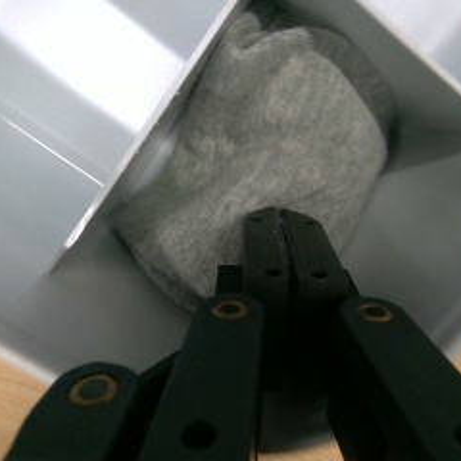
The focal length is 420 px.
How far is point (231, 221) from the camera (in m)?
0.097
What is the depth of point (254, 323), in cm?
6.3
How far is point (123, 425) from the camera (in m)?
0.050
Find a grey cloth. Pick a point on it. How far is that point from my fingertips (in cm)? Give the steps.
Where the fingertips would meet: pixel (275, 262), depth ≈ 11.2 cm
Grey cloth: pixel (279, 148), depth ≈ 10.4 cm
Forward = object depth - fingertip depth = 10.4 - 11.2 = -0.8 cm
Right of the fingertips ≈ 0.0 cm
Down from the fingertips ≈ -2.9 cm
Distance = sqrt(forward^2 + right^2 + down^2) = sqrt((-0.8)^2 + 0.0^2 + (-2.9)^2) = 3.0 cm
